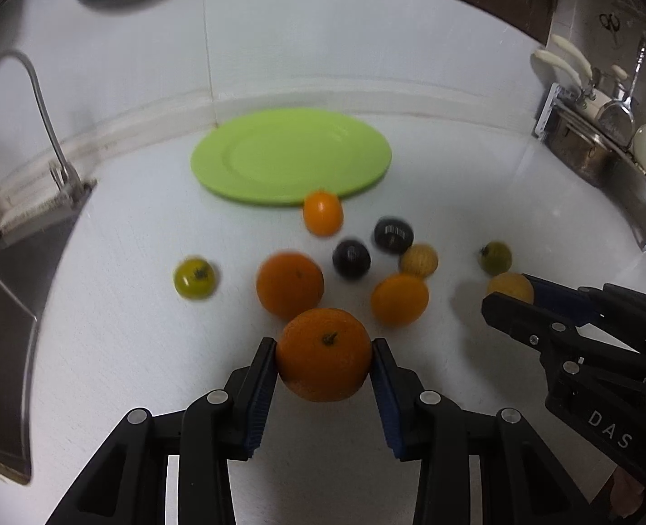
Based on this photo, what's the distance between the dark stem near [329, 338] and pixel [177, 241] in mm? 173
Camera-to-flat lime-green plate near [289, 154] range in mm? 288
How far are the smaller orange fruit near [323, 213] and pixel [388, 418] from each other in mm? 149
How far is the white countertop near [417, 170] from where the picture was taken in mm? 293
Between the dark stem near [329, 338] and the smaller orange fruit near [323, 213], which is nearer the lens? dark stem
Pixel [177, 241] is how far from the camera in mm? 207
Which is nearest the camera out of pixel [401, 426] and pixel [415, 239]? pixel [401, 426]
